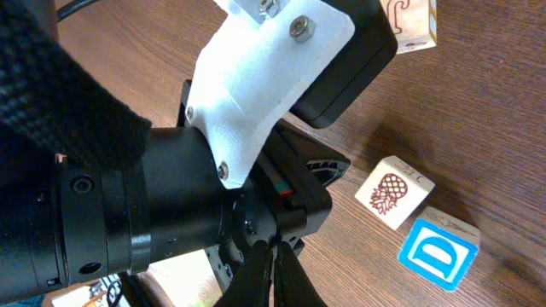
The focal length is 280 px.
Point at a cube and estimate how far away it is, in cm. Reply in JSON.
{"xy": [440, 248], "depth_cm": 14.3}
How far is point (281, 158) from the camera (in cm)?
11.8
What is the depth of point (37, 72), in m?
0.055
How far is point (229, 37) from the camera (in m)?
0.104
